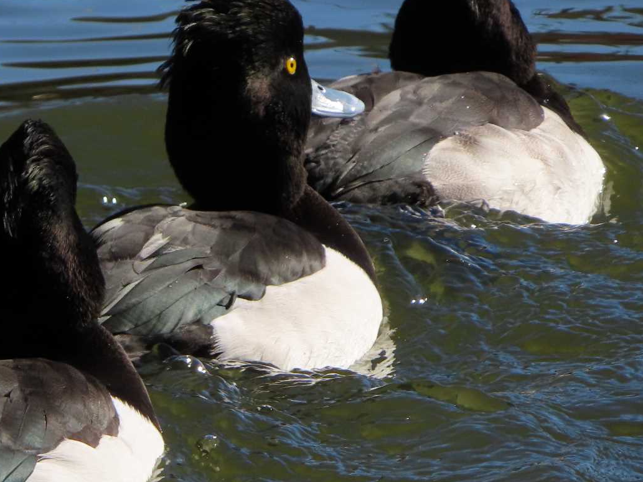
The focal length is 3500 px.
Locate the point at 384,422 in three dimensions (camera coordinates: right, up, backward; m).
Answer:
(0.21, -0.61, -11.78)

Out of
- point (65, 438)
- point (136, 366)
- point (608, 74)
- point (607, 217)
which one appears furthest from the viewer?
point (608, 74)

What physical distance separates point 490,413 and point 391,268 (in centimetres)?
266

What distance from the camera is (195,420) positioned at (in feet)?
38.3

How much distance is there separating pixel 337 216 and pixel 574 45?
6570 millimetres

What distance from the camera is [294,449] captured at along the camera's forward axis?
11.3 metres

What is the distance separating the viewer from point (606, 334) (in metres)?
13.1

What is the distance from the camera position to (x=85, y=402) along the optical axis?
33.8ft

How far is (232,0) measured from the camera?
1312 cm

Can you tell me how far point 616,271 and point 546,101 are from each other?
2.73 m

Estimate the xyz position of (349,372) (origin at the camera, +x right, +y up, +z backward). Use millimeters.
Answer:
(102, -481, -12784)

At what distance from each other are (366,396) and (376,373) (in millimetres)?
592

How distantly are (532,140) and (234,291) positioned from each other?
3700mm

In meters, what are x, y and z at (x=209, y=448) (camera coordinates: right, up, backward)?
(-0.36, -0.67, -11.33)

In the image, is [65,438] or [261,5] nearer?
[65,438]

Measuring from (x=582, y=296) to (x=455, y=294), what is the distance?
507 mm

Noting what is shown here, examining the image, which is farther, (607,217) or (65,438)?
(607,217)

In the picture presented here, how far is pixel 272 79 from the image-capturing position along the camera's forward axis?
13.4 meters

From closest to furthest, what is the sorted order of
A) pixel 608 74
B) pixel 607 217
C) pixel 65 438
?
pixel 65 438 < pixel 607 217 < pixel 608 74

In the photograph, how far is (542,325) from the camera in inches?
522

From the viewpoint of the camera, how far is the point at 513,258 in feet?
47.7

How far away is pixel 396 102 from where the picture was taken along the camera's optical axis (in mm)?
15615
